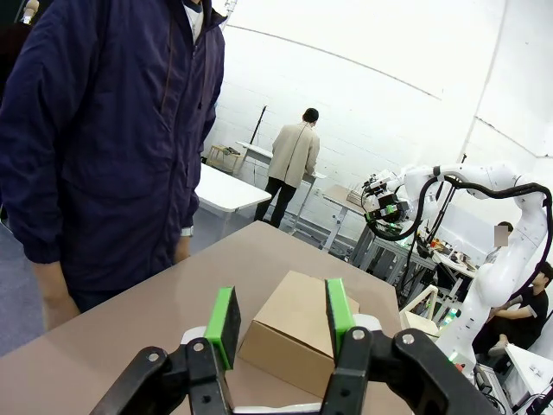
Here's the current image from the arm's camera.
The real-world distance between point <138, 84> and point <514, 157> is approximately 4.74 m.
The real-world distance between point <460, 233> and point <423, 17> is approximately 3.08 m.
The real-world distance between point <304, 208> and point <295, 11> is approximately 2.92 m.
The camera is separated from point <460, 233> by 2.48 m.
